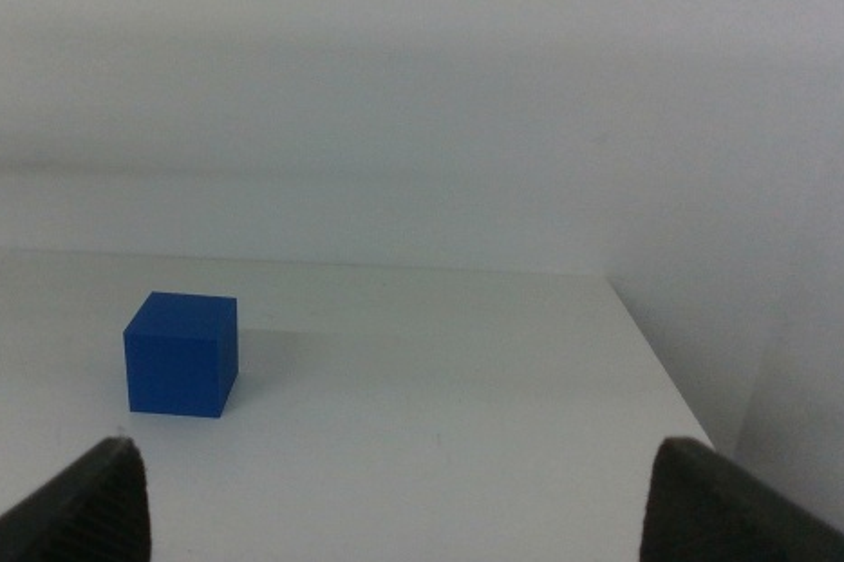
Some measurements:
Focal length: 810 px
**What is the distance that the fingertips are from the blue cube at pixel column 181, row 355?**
330 millimeters away.

